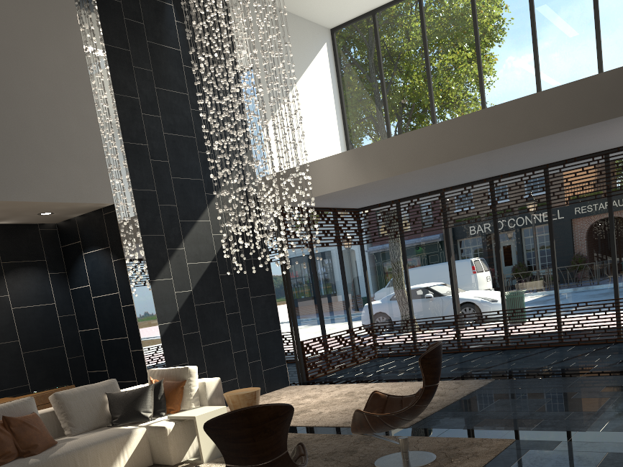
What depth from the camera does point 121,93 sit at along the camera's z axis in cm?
823

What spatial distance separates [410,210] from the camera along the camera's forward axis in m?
11.3

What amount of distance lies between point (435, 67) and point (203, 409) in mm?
7393

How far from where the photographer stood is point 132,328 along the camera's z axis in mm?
7727

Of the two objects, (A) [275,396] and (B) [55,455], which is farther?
(A) [275,396]

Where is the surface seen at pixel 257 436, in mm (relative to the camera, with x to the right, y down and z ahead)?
(-272, 993, 2967)

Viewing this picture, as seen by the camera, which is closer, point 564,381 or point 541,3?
point 564,381

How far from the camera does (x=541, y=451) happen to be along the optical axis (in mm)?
4385

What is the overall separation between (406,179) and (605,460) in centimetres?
578

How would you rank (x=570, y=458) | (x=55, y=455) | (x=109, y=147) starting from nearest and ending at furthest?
(x=570, y=458) → (x=55, y=455) → (x=109, y=147)

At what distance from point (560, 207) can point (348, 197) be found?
324 cm

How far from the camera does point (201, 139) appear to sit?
917cm

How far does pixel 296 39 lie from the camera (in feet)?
37.2

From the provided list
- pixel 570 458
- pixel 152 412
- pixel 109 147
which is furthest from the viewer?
pixel 109 147

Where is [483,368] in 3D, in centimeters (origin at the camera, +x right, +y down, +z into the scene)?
(246, 188, 863)

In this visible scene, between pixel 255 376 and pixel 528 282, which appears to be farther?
pixel 528 282

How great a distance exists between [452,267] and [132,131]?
5.58 meters

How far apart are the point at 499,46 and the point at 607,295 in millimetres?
4145

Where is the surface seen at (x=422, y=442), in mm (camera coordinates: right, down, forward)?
(963, 1772, 5108)

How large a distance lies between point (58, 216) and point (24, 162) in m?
1.21

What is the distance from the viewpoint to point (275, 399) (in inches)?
337

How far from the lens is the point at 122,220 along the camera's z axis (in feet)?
25.7

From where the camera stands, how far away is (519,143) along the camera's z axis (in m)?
7.81
